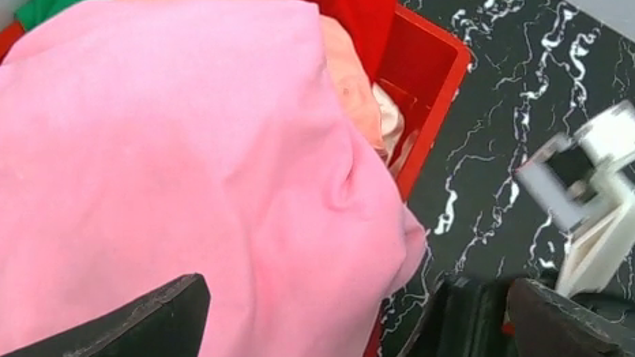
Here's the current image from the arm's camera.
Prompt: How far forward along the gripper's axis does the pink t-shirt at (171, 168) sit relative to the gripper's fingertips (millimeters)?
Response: Something like 125 mm.

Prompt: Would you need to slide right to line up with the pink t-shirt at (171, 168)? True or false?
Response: False.

